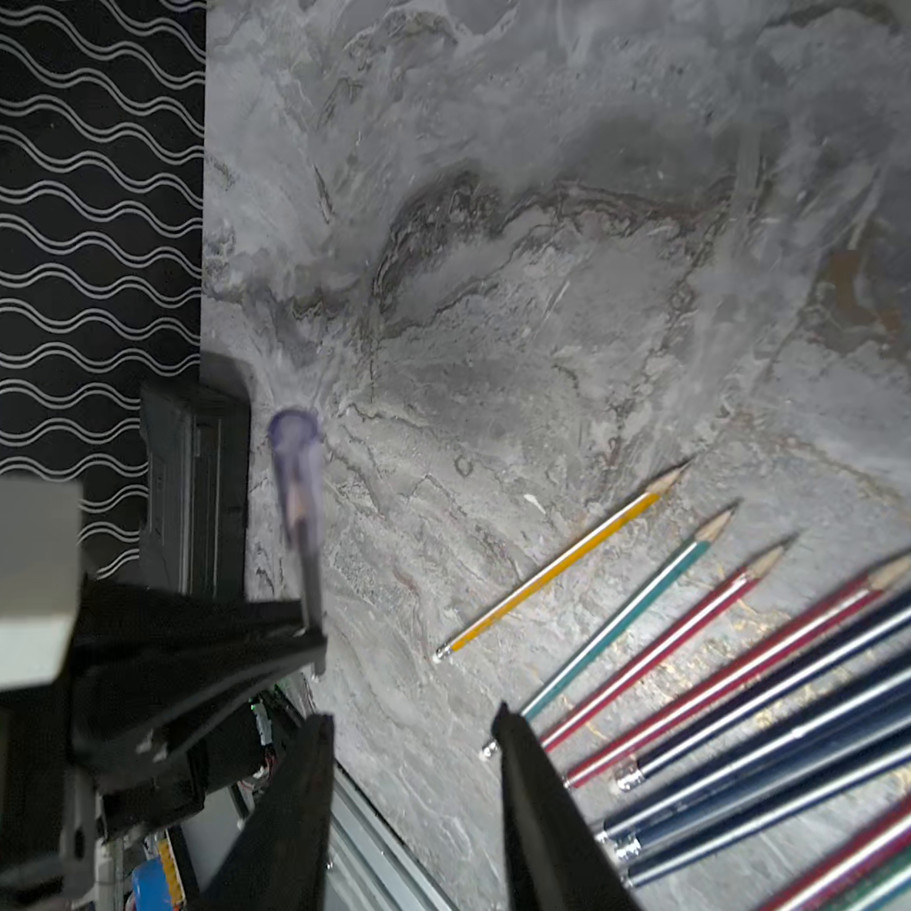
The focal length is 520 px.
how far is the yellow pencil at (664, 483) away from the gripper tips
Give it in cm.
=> roughly 15.0 cm
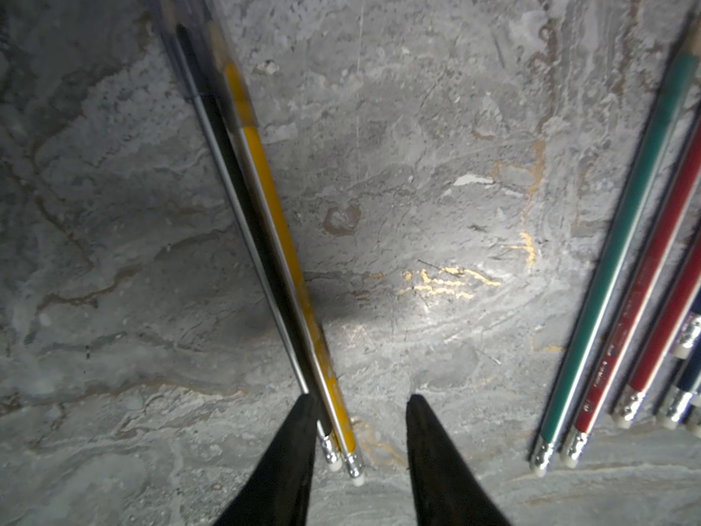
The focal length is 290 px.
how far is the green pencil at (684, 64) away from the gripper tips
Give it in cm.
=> roughly 15.5 cm
